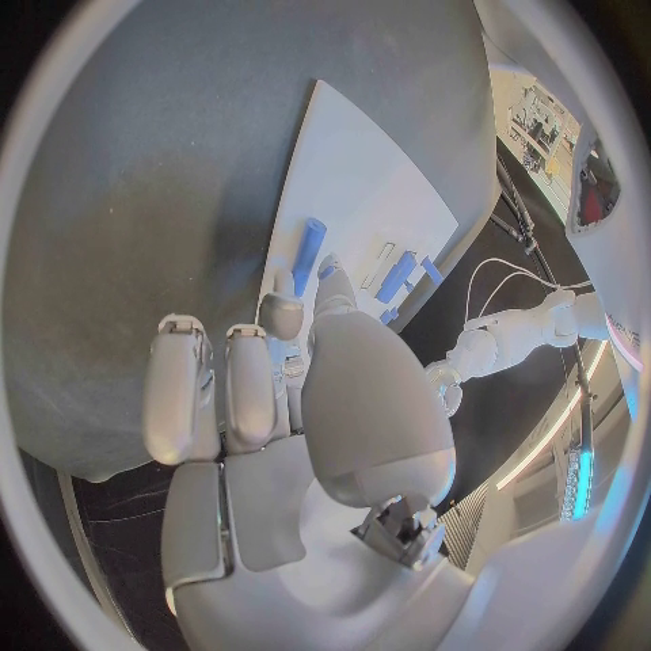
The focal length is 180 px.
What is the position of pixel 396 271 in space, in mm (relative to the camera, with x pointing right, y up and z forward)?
(93, 51, 205)

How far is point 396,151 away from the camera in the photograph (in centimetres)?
11.0

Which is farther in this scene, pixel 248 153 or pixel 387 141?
pixel 387 141

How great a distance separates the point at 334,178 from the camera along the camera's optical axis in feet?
0.34

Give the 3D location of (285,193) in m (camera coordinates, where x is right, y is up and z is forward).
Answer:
(-0.020, 0.062, 0.096)

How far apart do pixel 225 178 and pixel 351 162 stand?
79 millimetres

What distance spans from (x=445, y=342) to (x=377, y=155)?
2.828 feet

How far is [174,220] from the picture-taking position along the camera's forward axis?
6.8 centimetres

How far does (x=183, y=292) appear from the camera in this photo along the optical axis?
9.8cm

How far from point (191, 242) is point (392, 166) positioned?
15.0 centimetres

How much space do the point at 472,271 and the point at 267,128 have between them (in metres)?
0.86

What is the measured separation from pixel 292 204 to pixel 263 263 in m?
0.04

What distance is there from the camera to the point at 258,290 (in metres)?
0.14

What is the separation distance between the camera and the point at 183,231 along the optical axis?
7.5 centimetres

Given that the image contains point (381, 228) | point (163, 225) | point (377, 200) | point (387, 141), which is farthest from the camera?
point (381, 228)

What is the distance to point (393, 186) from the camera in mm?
135

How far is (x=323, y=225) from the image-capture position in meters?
0.12

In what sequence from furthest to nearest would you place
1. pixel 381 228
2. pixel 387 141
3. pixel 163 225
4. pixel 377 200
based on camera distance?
1. pixel 381 228
2. pixel 377 200
3. pixel 387 141
4. pixel 163 225

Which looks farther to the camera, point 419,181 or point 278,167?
point 419,181

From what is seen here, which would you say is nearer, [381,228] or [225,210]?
[225,210]

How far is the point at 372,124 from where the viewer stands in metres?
0.09

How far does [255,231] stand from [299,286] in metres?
0.05

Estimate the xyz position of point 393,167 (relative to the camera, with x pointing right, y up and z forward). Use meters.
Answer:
(0.061, 0.103, 0.120)
